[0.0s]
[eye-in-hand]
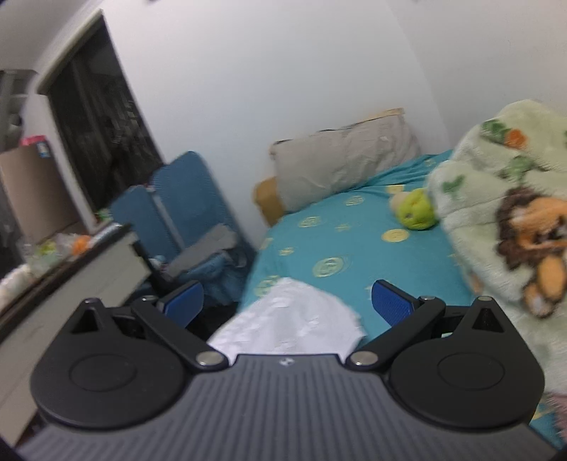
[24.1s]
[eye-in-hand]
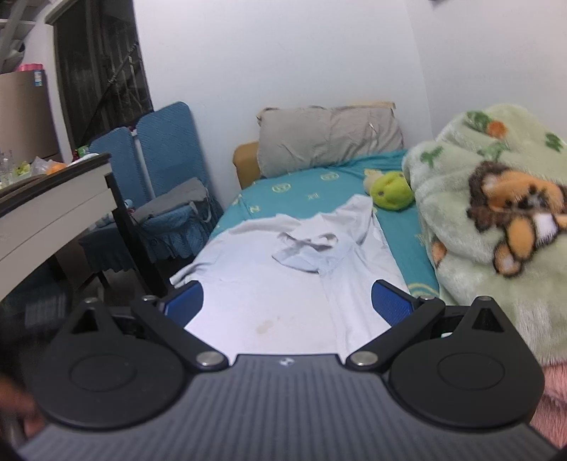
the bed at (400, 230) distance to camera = 604 millimetres.
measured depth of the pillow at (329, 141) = 1155 millimetres.
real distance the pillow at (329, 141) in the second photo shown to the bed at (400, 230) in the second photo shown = 676 millimetres.
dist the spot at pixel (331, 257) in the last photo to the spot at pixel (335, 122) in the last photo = 844 millimetres.
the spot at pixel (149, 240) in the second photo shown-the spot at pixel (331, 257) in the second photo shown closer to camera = The spot at pixel (331, 257) in the second photo shown.
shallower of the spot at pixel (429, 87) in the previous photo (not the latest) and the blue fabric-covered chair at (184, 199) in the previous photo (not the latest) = The spot at pixel (429, 87) in the previous photo (not the latest).
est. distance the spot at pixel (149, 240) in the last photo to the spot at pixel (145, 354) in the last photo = 1271 millimetres.
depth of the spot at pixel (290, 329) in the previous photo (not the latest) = 484 millimetres.
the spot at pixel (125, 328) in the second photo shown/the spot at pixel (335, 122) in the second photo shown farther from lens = The spot at pixel (335, 122) in the second photo shown.
